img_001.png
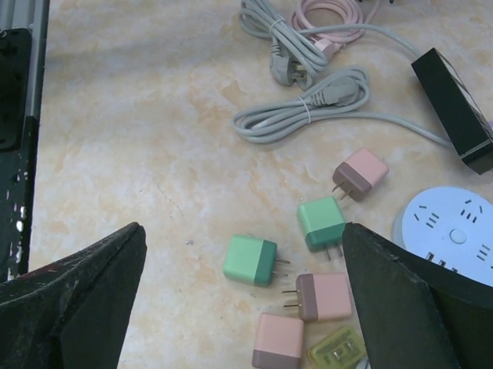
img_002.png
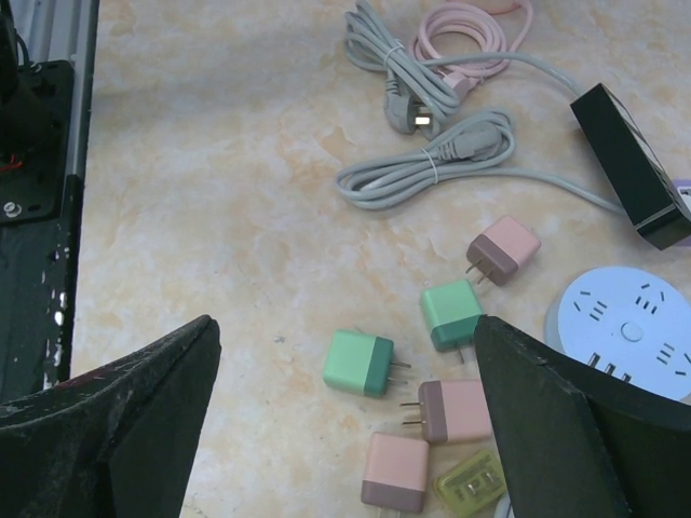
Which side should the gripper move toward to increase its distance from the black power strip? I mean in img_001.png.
left

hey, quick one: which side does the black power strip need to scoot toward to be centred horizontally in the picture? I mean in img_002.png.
left

